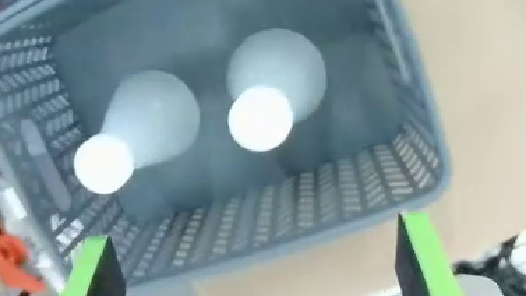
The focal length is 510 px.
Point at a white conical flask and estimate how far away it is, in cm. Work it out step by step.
Position in the image: (152, 120)
Endpoints: (105, 116), (171, 158)
Span in pixels = sqrt((171 - 105)^2 + (158 - 116)^2) = 78 px
Actual span ≈ 6.3 cm
Distance from the camera = focal length * actual span / span in pixels = 510 * 6.3 / 78 = 41.2 cm
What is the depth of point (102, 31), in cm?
45.7
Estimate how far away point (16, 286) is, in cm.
149.4
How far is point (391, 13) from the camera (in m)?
0.309
